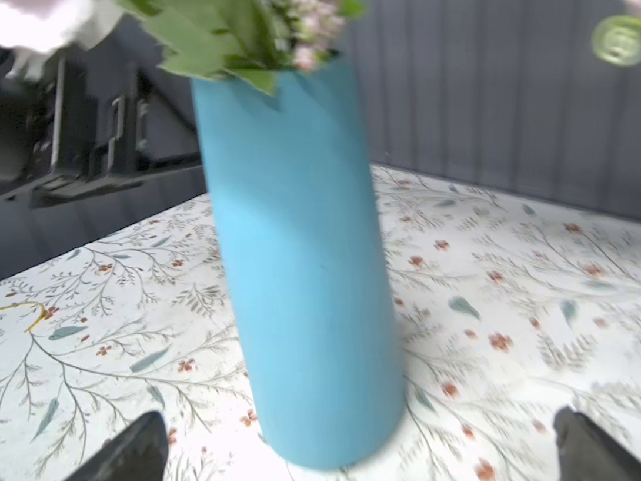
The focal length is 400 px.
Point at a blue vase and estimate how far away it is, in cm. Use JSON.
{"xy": [284, 151], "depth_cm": 16.1}
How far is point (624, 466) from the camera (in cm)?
7.5
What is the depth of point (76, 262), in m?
0.483
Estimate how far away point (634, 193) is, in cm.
45.6
